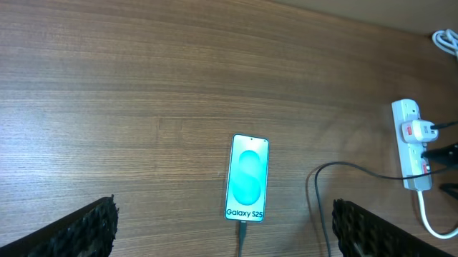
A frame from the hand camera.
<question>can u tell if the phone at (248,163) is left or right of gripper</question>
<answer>right</answer>
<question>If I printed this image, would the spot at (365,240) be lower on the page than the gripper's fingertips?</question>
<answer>yes</answer>
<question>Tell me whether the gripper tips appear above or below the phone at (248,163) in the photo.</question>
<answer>below</answer>
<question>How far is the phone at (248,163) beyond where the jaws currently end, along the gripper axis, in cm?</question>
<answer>27.1</answer>
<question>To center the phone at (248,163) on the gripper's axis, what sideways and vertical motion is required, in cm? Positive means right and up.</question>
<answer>[3.4, -16.2]</answer>
